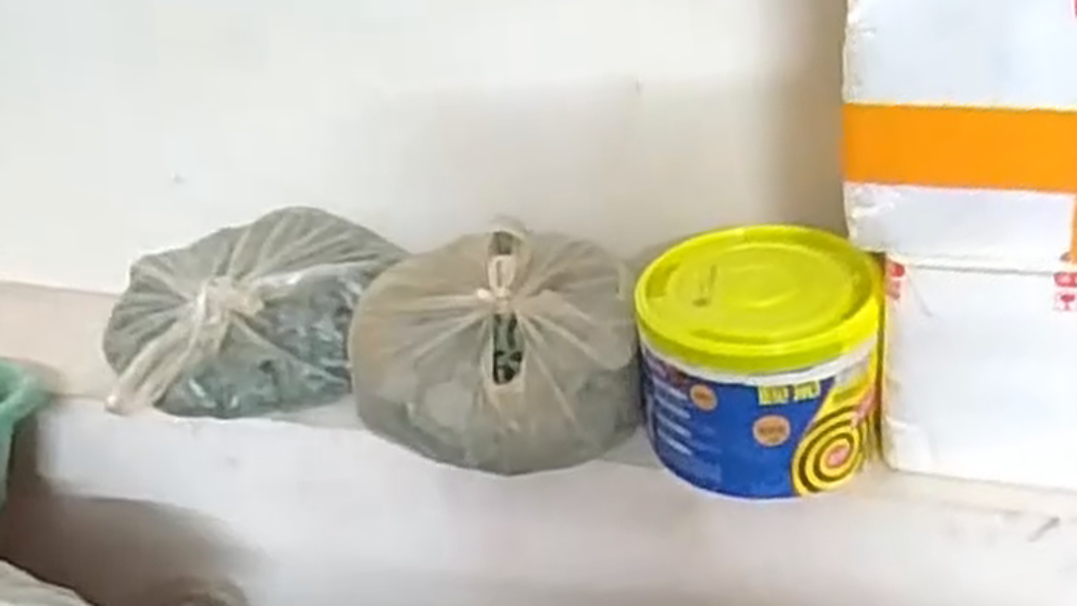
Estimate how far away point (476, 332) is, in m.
0.634
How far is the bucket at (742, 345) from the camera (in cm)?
64.3
